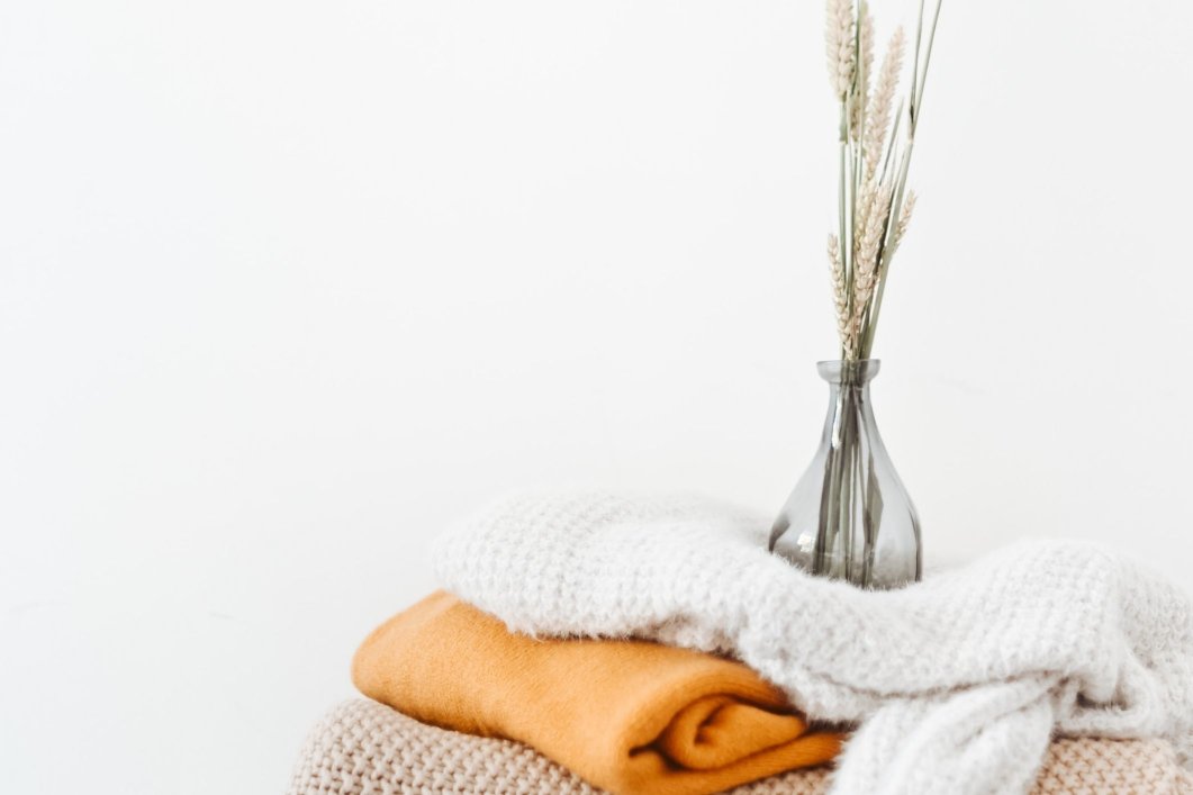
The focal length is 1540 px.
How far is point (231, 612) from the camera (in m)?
1.16
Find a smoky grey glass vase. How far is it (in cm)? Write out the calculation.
Location: (852, 496)
Edge pixels: (842, 362), (857, 584)
Apparent size = √((857 - 842)² + (584 - 362)²) = 223 px
True size ≈ 13.0 cm
Depth = focal length · true size / apparent size = 1540 · 13.0 / 223 = 89.8 cm
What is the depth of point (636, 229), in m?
1.17
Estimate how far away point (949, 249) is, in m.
1.14
